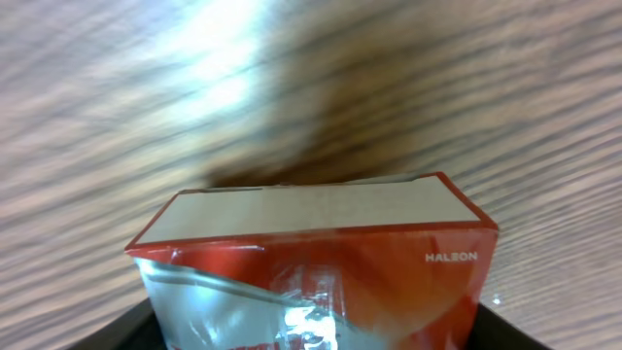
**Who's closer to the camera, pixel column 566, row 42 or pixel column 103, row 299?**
pixel column 566, row 42

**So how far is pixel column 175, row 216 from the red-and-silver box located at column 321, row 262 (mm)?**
37 mm

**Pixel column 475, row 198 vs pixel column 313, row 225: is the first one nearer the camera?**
no

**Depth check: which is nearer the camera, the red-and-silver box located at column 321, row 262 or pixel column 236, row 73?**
the red-and-silver box located at column 321, row 262

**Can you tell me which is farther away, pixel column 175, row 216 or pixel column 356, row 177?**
pixel column 356, row 177

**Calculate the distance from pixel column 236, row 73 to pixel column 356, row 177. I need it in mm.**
50 mm

